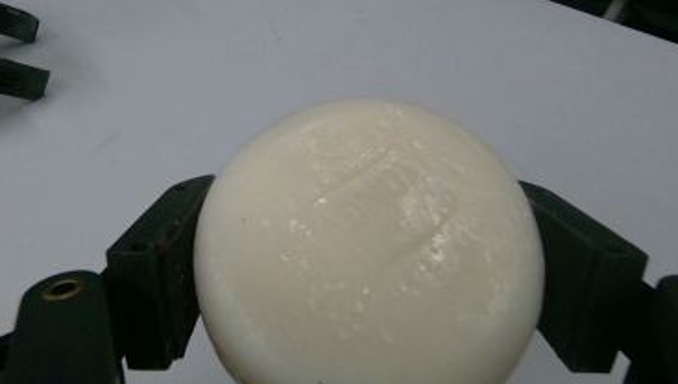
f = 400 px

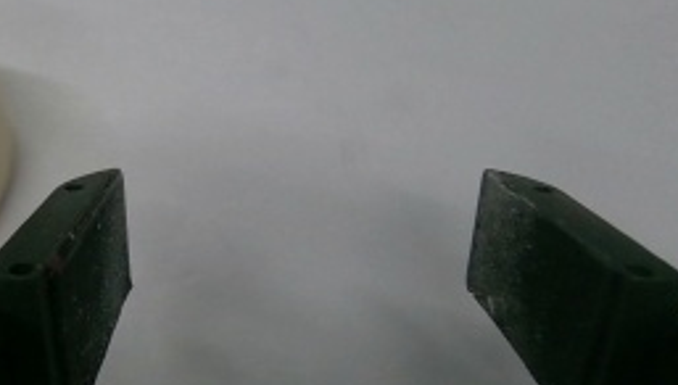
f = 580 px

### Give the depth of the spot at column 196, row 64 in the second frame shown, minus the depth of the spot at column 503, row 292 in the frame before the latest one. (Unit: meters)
0.086 m

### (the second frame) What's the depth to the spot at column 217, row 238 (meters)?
about 0.128 m

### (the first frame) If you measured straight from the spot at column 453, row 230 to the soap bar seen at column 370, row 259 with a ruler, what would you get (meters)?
about 0.016 m

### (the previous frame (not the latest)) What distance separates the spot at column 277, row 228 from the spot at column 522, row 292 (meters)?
about 0.042 m

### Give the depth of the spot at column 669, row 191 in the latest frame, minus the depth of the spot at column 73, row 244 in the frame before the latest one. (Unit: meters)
-0.068 m

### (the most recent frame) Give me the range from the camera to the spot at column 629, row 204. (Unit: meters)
about 0.142 m

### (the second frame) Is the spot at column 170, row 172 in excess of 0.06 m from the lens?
yes

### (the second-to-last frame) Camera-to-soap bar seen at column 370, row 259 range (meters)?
about 0.068 m

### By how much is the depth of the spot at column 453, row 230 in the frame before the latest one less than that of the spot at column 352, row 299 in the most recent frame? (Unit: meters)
0.053 m

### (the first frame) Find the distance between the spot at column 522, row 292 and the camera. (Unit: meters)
about 0.068 m

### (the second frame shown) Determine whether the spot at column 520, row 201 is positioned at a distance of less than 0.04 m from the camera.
no

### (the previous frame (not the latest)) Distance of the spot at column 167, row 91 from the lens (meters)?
about 0.284 m

